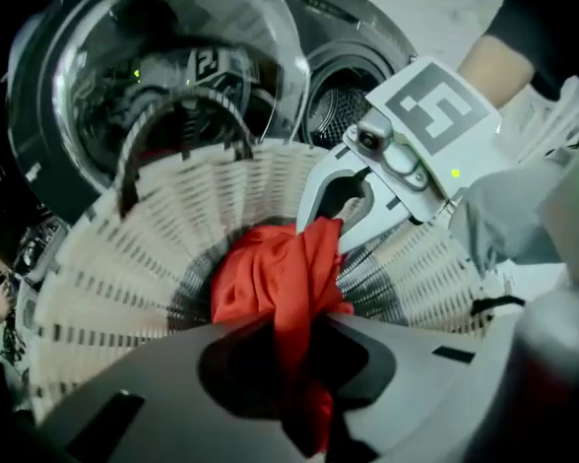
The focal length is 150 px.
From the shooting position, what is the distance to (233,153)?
5.53 inches

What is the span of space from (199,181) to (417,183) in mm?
191

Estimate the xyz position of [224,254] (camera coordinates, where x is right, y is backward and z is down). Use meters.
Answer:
(-0.112, -0.239, 0.039)

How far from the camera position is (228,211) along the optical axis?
19.2 cm

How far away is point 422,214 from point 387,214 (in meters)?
0.028

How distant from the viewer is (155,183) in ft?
0.310

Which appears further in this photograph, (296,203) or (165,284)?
(296,203)

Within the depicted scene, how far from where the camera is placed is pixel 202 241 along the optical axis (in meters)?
0.181

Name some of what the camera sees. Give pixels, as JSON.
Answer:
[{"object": "red garment", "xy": [281, 278]}]

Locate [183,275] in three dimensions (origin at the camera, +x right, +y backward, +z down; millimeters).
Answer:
(-140, -167, 58)

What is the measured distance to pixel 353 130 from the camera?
0.116 meters

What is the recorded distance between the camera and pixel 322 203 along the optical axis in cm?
15.1

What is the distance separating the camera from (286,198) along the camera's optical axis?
25.3 cm

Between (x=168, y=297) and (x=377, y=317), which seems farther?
(x=377, y=317)

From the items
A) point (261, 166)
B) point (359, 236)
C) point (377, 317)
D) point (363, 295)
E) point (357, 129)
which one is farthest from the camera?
point (363, 295)

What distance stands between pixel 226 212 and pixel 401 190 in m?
0.195

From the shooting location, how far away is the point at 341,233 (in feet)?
0.436

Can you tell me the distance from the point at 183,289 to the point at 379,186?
10.07 inches
